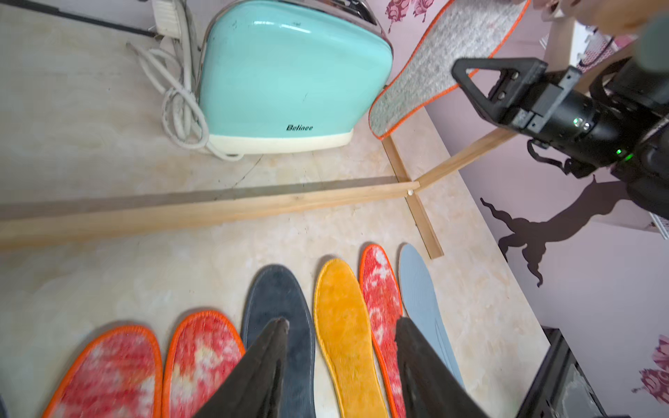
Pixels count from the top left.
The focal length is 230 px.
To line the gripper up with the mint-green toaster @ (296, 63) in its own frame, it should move 4.2 cm to the left and 9.7 cm up.
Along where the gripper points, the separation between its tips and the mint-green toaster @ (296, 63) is 21.2 cm.
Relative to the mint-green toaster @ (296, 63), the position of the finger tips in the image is lower.
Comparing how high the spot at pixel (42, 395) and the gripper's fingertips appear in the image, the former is lower.
